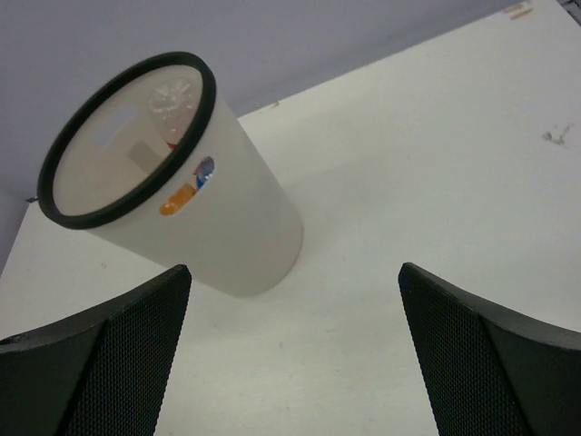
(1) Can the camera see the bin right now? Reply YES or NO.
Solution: YES
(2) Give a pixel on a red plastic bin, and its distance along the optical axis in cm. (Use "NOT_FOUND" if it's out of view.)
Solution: NOT_FOUND
